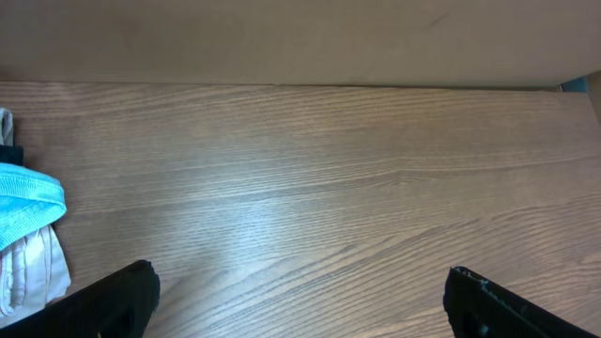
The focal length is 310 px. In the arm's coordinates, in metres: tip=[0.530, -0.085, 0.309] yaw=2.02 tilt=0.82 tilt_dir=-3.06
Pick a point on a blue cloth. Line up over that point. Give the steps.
Blue cloth: pixel (32, 193)
Going straight down, the gripper lands at: (208, 263)
Offset right in the picture ~ -0.162 m
Offset up in the picture ~ 0.058 m
Picture right, in the arm's axes = (cos(yaw), sin(yaw)) = (cos(2.02), sin(2.02)) = (-0.434, 0.901)
Picture up, in the arm's axes = (-sin(yaw), cos(yaw)) = (-0.901, -0.434)
Move = offset right * picture right + offset up * picture up = -0.162 * (-0.434, 0.901) + 0.058 * (-0.901, -0.434) = (0.018, -0.171) m
Goal = tip + move = (0.530, -0.085) + (0.018, -0.171) = (0.548, -0.256) m
Distance to move = sqrt(0.018**2 + (-0.171)**2) = 0.172 m
Lined up before moving (within 0.02 m)? 0.172 >= 0.02, so no
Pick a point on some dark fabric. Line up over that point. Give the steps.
Dark fabric: pixel (11, 153)
Going straight down, the gripper lands at: (208, 263)
Offset right in the picture ~ -0.198 m
Offset up in the picture ~ 0.101 m
Picture right, in the arm's axes = (cos(yaw), sin(yaw)) = (cos(2.02), sin(2.02)) = (-0.434, 0.901)
Picture up, in the arm's axes = (-sin(yaw), cos(yaw)) = (-0.901, -0.434)
Move = offset right * picture right + offset up * picture up = -0.198 * (-0.434, 0.901) + 0.101 * (-0.901, -0.434) = (-0.005, -0.222) m
Goal = tip + move = (0.530, -0.085) + (-0.005, -0.222) = (0.525, -0.307) m
Distance to move = sqrt((-0.005)**2 + (-0.222)**2) = 0.222 m
Lined up before moving (within 0.02 m)? 0.222 >= 0.02, so no
